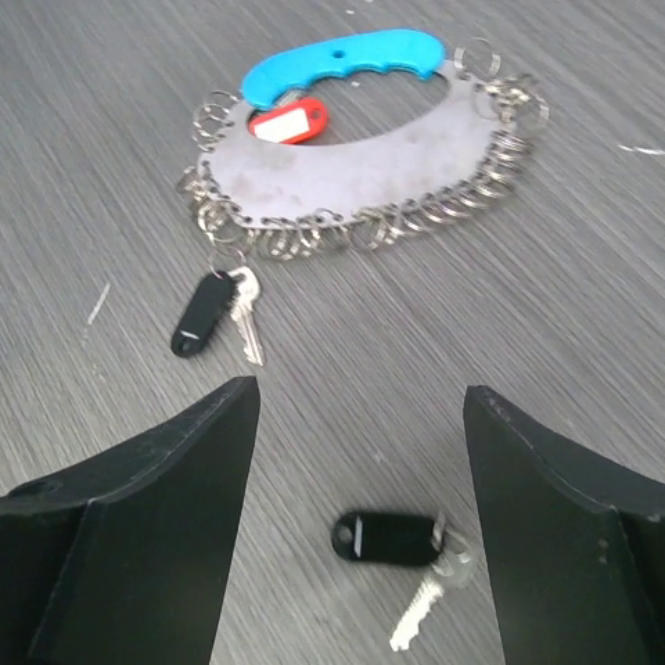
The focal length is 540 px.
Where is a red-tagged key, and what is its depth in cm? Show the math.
Location: (293, 123)
Edge pixels: (258, 137), (326, 110)
Apparent size = sqrt((326 - 258)^2 + (137 - 110)^2) = 73 px
Physical size: about 4.1 cm
Depth = focal length * physical size / apparent size = 540 * 4.1 / 73 = 30.3 cm
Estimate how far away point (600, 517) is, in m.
0.064
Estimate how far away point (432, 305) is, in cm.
26.1
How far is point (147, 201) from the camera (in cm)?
30.2
